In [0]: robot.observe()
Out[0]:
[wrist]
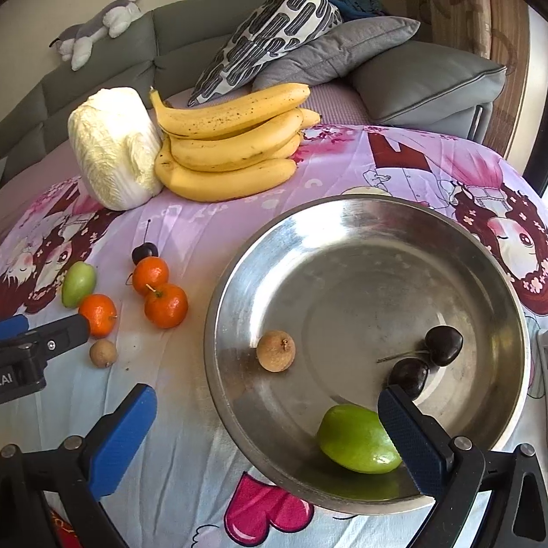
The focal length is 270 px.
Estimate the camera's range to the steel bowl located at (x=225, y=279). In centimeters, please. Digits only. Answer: 18.7
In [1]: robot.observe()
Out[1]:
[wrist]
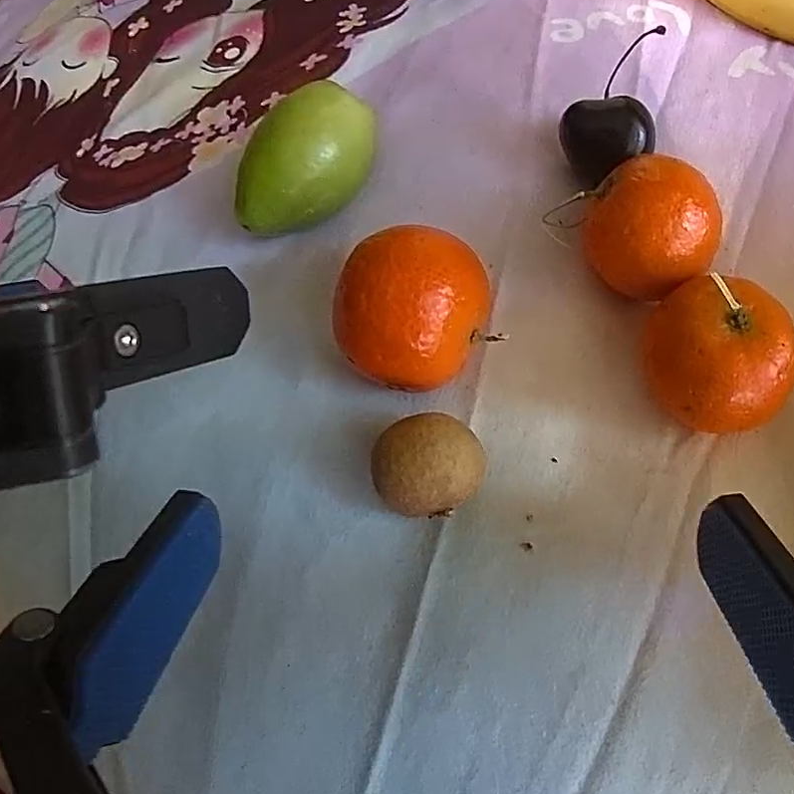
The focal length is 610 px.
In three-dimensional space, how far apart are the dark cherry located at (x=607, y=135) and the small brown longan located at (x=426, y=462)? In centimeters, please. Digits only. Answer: 10.0
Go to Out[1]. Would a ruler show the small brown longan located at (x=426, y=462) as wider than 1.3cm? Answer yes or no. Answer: yes
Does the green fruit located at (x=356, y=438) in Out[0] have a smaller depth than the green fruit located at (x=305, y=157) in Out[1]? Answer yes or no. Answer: yes
